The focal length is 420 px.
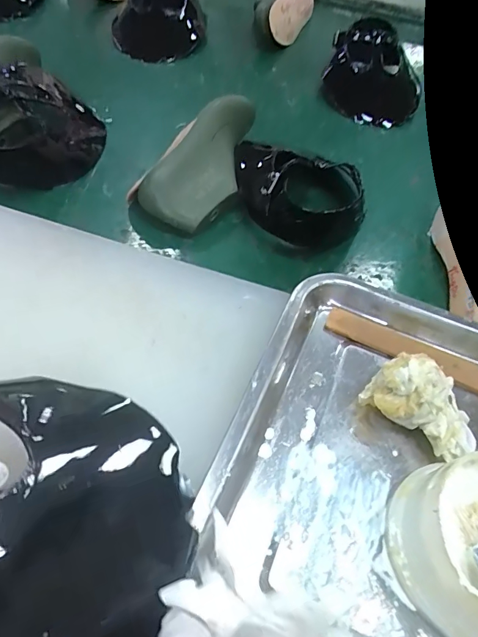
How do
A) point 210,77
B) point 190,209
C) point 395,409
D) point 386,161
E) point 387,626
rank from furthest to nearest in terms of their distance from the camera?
point 210,77 > point 386,161 > point 190,209 > point 395,409 > point 387,626

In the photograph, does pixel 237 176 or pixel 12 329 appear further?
pixel 237 176

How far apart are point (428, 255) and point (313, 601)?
365mm

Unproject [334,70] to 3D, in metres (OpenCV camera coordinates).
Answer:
(0.145, -0.375, 0.643)

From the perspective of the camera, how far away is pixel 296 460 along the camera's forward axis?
0.285m

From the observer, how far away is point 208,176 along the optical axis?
471mm

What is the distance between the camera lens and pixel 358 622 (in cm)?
23.4

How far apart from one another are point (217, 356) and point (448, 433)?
0.166 m

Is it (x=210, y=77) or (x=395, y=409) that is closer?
(x=395, y=409)

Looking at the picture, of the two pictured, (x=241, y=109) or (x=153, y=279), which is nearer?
(x=153, y=279)

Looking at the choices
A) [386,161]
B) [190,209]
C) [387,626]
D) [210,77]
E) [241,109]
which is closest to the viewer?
[387,626]

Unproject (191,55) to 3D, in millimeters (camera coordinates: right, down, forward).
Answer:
(-76, -418, 676)

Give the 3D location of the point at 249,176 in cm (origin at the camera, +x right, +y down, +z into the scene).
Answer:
(1.2, -16.2, 48.5)

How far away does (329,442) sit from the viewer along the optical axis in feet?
0.963

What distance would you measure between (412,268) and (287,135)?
10.36 inches

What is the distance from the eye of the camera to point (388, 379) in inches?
11.50

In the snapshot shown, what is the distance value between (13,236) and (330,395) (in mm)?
315

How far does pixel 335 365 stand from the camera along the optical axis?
0.332m

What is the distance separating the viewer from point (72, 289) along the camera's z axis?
35.9 centimetres

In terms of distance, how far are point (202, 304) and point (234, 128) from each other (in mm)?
262

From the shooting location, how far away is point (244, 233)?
47.0 cm

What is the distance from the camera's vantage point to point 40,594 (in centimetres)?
22.7

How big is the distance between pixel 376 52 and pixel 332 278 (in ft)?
1.579
